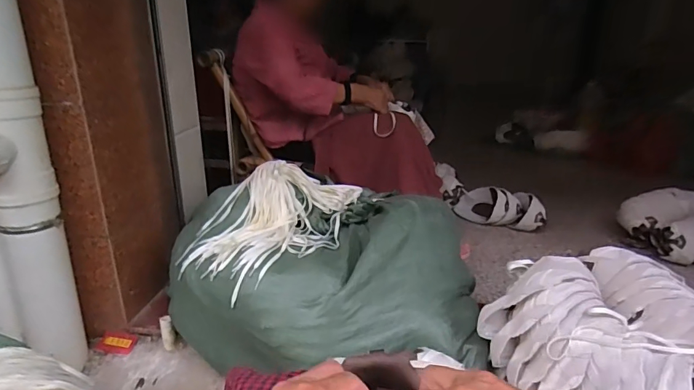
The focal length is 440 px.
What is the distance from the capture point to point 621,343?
2.207ft

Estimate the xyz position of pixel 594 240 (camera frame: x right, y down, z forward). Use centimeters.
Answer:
(82.9, 15.1, 147.3)

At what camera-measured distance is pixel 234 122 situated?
4.743ft

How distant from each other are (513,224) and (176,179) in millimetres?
1129

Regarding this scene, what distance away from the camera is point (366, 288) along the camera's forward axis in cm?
81.7

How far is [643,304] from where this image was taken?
0.77m

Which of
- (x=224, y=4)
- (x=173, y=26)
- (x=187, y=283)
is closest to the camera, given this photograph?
(x=187, y=283)

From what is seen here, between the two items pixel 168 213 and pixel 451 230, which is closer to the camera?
pixel 451 230

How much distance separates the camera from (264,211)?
3.235ft

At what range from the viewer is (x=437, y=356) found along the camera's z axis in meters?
0.73

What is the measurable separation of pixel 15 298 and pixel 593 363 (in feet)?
3.71

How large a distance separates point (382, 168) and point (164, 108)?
63.0cm

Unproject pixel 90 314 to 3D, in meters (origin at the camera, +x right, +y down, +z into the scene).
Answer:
(-0.608, 0.284, 1.043)

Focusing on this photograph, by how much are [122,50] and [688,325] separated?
4.170ft

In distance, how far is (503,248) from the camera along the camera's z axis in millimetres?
1452

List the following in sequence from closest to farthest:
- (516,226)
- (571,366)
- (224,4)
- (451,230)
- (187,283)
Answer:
(571,366), (187,283), (451,230), (516,226), (224,4)

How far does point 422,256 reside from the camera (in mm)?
911

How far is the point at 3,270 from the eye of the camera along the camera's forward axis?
36.96 inches

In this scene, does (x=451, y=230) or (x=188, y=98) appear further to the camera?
(x=188, y=98)

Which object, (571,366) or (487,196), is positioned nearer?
(571,366)

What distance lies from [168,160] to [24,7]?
0.46m

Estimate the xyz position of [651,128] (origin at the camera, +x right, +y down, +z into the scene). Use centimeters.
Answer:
(143.1, -31.1, 206.5)

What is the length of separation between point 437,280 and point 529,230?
2.535 ft
